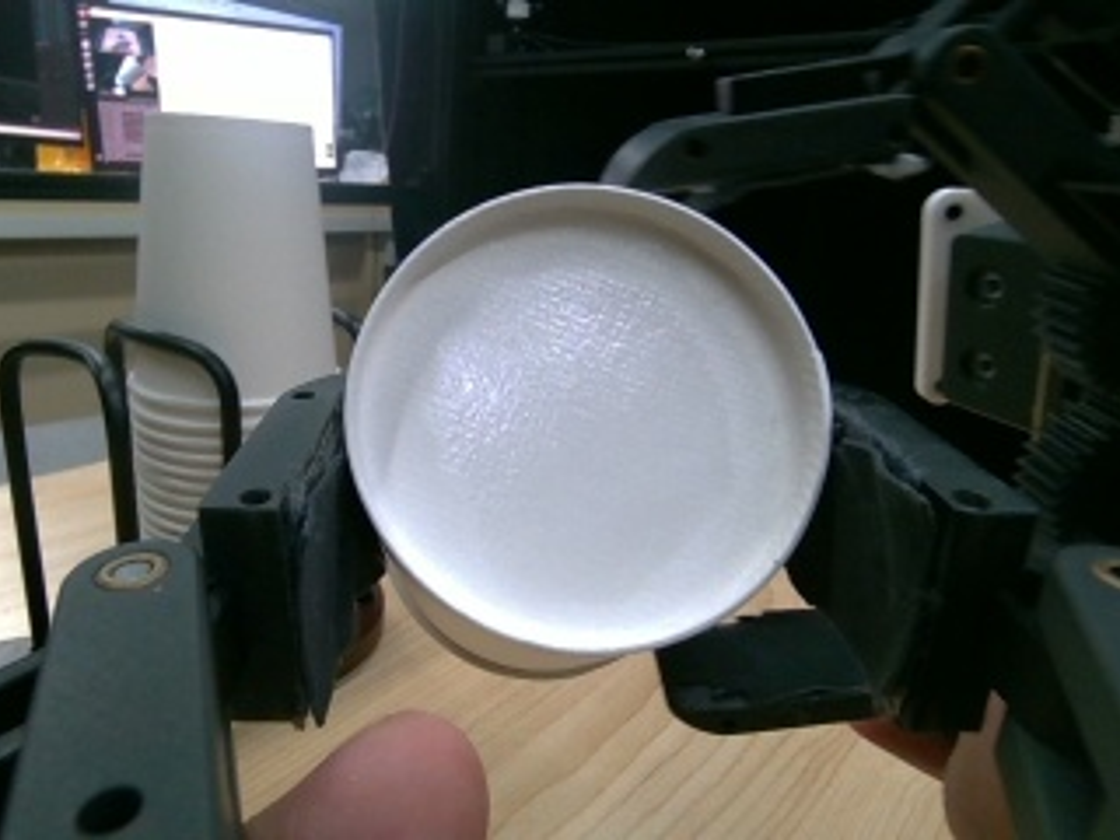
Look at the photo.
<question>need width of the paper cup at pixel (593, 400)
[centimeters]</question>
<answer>Approximately 5.6 cm.</answer>
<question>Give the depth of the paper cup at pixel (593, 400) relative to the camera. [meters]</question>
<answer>I'd estimate 0.091 m.</answer>
